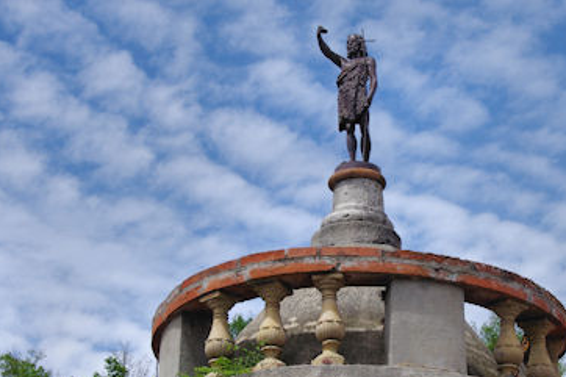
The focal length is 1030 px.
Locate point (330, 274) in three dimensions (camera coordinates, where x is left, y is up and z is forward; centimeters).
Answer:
(-36, -64, 766)

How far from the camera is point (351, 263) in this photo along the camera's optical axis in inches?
299

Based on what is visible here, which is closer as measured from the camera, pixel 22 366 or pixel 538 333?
pixel 538 333

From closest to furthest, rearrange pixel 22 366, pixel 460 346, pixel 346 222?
pixel 460 346
pixel 346 222
pixel 22 366

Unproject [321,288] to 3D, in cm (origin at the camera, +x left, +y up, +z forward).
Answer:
(-29, -75, 770)

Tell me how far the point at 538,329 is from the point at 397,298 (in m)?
1.58

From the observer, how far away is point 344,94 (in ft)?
33.7

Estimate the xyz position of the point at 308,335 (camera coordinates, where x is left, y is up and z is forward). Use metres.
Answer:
(-0.21, -1.18, 8.21)

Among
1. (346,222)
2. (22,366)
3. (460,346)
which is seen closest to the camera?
(460,346)

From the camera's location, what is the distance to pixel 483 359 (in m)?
8.64

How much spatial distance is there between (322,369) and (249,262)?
1101mm

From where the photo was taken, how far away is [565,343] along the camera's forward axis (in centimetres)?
895

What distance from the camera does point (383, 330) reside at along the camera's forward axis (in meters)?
7.87

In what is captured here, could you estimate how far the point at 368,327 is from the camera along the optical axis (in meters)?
8.11

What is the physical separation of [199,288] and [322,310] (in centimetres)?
110

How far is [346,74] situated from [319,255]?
10.4ft

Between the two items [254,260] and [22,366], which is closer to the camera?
[254,260]

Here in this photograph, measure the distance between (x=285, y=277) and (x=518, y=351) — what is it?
77.0 inches

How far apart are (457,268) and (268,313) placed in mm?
1477

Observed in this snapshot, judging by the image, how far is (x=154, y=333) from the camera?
8977 mm

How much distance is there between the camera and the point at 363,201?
9.53 m

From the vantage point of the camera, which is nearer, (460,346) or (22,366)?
(460,346)

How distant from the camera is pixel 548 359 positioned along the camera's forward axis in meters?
8.40
